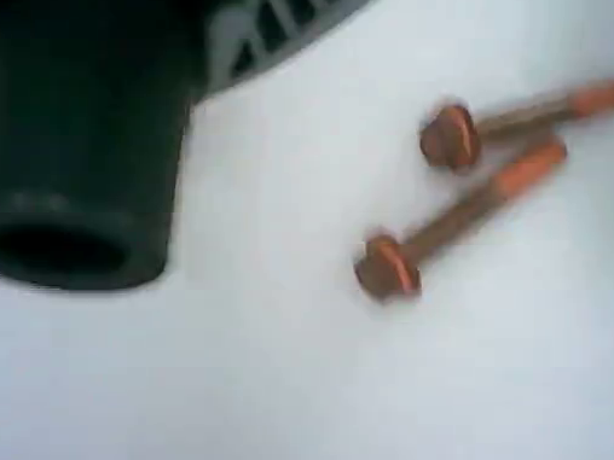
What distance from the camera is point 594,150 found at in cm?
26.5

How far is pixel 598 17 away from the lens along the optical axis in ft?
0.88

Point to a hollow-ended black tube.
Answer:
[65, 192]

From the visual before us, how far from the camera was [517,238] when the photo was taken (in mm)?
272

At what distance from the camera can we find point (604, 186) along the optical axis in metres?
0.26

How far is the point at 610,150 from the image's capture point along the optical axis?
263 mm

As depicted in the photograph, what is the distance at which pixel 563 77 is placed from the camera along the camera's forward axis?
26.9 cm
